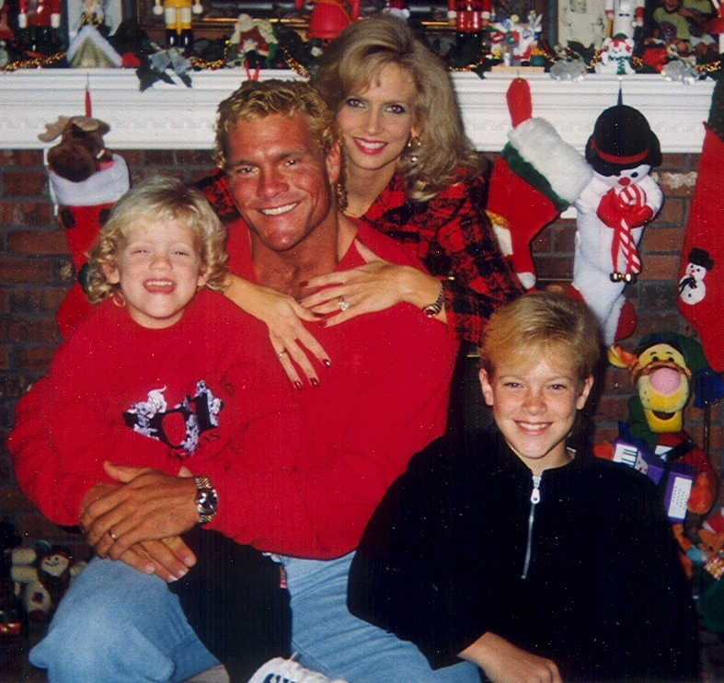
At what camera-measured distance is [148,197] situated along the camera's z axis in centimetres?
167

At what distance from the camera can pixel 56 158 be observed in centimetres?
239

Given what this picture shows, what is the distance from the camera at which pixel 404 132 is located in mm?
1966

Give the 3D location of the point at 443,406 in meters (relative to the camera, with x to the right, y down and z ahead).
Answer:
(0.17, 0.13, 1.80)

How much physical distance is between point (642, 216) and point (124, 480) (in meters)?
1.69

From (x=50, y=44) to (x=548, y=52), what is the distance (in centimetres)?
144

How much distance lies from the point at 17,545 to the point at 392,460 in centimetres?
158

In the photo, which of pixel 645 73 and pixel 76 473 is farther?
pixel 645 73

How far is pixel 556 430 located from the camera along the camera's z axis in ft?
5.27

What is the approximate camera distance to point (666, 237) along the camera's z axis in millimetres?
2779

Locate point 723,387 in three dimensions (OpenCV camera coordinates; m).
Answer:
(1.11, 0.14, 2.69)

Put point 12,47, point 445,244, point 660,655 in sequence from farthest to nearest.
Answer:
point 12,47
point 445,244
point 660,655

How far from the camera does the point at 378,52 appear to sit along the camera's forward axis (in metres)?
1.90

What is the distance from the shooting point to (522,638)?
1575mm

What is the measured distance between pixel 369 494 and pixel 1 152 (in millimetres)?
1699

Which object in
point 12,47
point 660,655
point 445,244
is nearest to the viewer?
point 660,655

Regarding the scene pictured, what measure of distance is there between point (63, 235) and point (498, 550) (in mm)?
1746

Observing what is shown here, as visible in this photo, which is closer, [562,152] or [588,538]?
[588,538]

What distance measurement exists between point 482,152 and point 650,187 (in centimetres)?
51

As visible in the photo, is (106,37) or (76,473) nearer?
(76,473)

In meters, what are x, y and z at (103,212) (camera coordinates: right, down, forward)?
(-0.71, -0.36, 2.42)

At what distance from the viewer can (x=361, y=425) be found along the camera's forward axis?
172cm

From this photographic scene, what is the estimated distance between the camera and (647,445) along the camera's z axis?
2602 millimetres
